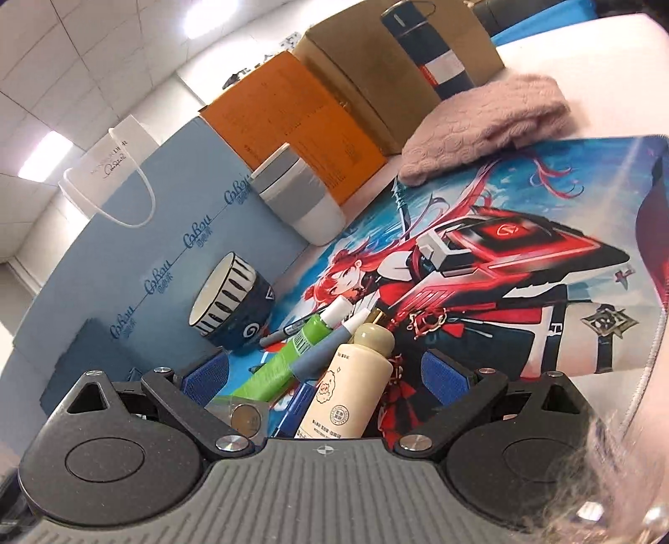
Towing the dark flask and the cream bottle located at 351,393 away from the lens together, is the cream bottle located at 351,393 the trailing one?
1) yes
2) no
1) yes
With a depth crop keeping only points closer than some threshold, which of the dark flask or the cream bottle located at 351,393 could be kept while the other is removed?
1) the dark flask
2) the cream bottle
2) the cream bottle
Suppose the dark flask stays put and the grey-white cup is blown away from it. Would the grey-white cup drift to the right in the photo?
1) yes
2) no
2) no
